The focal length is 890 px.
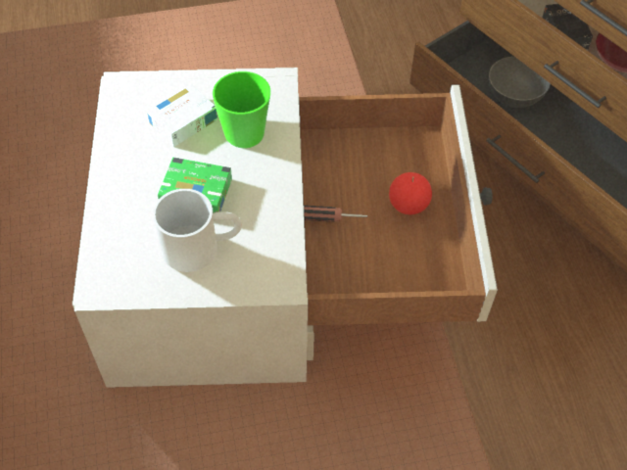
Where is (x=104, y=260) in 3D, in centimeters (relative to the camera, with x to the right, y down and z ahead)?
(-28.6, 3.6, 121.1)

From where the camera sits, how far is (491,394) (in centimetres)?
217.6

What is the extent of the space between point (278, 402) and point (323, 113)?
0.473 metres

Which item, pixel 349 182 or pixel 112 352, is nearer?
pixel 112 352

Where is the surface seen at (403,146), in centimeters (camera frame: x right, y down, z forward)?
(14.8, -14.6, 147.3)

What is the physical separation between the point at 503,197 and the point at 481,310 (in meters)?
1.302

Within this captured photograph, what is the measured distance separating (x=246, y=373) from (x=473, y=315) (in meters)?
0.348

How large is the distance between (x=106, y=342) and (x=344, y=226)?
0.400 metres

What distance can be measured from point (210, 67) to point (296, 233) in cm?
63.4

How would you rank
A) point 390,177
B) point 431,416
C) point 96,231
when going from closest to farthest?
point 96,231, point 431,416, point 390,177

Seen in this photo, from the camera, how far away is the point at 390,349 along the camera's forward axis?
4.618ft

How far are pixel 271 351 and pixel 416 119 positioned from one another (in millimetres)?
472

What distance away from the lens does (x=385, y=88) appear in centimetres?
274.6

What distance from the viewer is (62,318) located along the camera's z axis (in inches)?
56.24

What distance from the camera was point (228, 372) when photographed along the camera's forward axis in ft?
4.384

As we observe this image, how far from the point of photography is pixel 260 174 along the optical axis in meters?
1.300

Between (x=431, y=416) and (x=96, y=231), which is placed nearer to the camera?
(x=96, y=231)

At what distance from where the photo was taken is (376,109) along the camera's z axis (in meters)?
1.458

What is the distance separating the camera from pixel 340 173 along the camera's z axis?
143.9 cm

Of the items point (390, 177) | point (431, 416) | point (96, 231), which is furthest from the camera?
point (390, 177)

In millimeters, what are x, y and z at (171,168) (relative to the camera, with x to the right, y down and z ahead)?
(-202, -95, 1269)

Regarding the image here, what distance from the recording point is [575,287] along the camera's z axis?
7.715 feet

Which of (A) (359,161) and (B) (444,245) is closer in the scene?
(B) (444,245)
